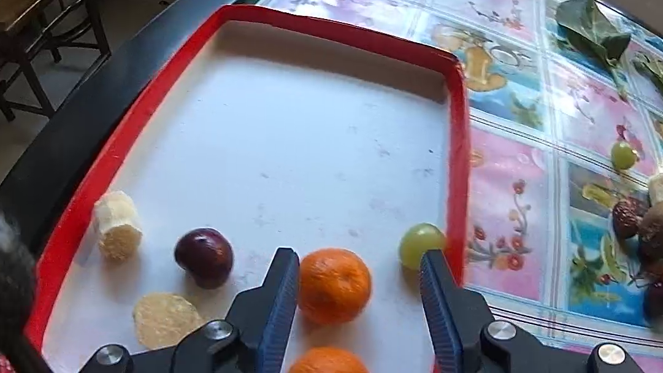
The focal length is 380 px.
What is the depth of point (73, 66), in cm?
124.1
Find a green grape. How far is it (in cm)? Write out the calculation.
Pixel: (423, 237)
Edges: (399, 259), (439, 229)
Size in pixels = √((439 − 399)² + (259 − 229)²) = 50 px
Physical size ≈ 2.6 cm
Distance = focal length × physical size / size in pixels = 380 × 2.6 / 50 = 19.8 cm
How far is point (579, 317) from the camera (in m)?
0.195
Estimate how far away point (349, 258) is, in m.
0.165
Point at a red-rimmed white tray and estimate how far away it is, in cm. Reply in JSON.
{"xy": [303, 135], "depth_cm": 24.3}
